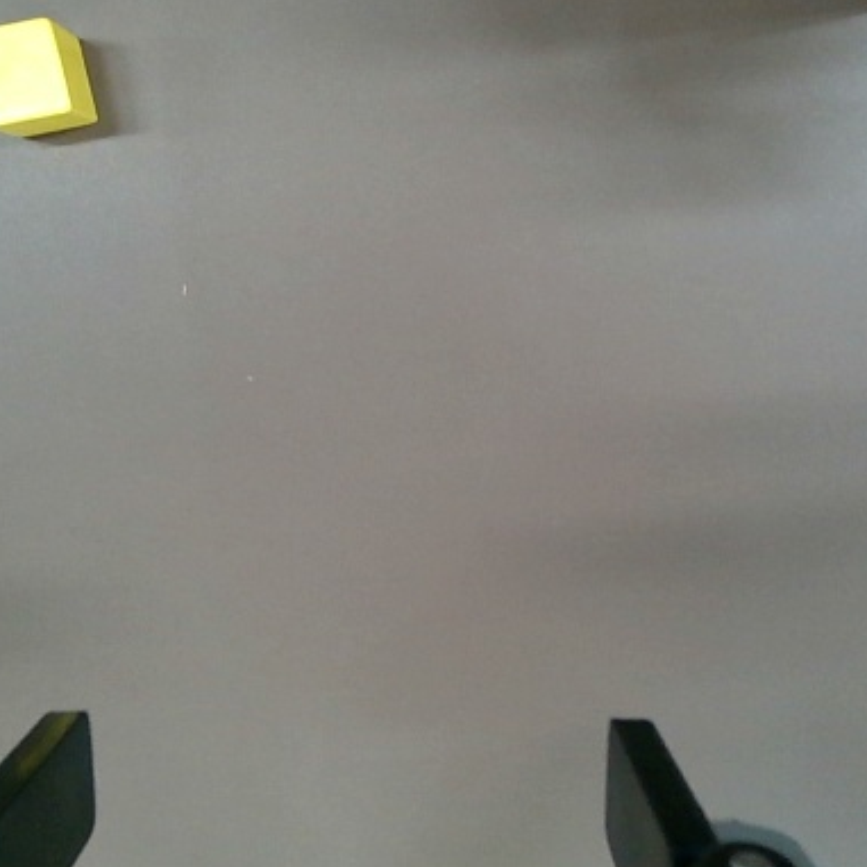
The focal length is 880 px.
What forward distance along the approach axis separates the fingertips from the yellow block (inches)? -> Approx. 12.8 in
Left or right of the gripper: the yellow block? -> Left
